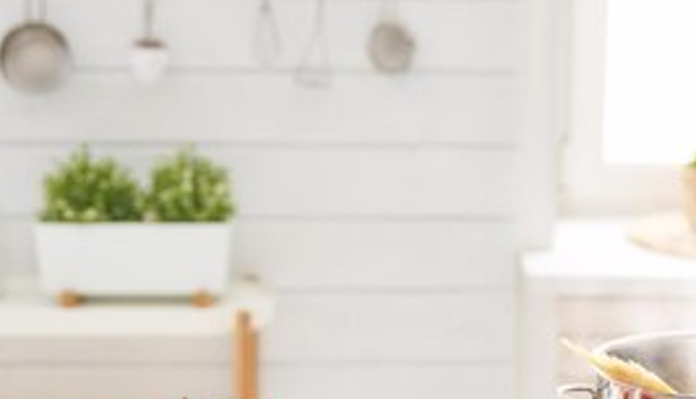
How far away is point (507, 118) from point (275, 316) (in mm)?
541

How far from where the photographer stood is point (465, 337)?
3.37 meters

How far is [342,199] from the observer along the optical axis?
3329 mm

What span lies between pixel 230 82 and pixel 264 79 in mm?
59

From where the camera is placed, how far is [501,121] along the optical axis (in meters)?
3.30

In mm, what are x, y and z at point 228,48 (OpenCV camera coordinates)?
(-206, -261, 3289)

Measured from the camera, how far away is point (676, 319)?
3.18 m

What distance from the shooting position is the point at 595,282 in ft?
10.4

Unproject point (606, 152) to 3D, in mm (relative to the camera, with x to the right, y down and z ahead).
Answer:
(496, -91, 3601)

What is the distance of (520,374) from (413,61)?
23.0 inches

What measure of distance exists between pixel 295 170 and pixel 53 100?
43 cm

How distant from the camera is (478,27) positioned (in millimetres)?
3282

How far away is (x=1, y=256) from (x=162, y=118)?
36cm

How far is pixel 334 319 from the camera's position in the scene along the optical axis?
3371mm

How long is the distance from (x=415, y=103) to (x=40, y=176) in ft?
2.18

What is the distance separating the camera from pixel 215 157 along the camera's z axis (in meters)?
3.32

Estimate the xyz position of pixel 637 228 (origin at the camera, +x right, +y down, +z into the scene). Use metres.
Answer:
(0.53, 0.05, 3.42)

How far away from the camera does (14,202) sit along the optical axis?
334 centimetres
